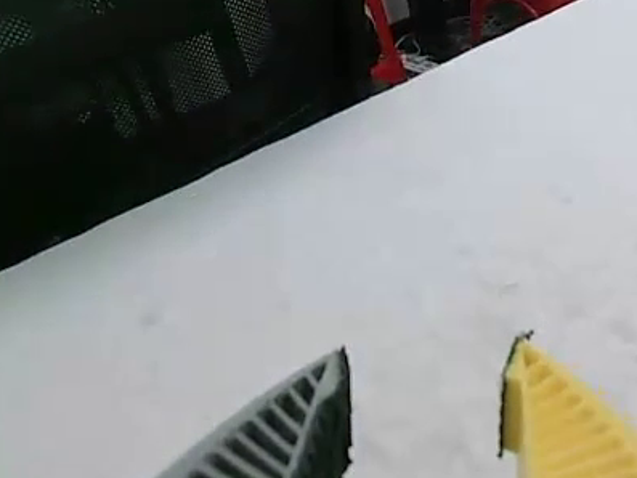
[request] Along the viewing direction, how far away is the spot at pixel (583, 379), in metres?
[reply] Approx. 0.288 m
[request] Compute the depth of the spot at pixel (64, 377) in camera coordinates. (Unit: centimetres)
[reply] Approx. 37.3 cm
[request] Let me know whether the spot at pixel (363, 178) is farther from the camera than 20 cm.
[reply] Yep
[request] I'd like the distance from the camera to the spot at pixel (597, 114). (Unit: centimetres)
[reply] Approx. 44.7 cm
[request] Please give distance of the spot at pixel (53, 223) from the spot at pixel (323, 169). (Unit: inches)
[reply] Approx. 10.6 in
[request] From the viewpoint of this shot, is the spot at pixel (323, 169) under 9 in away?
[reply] Nope
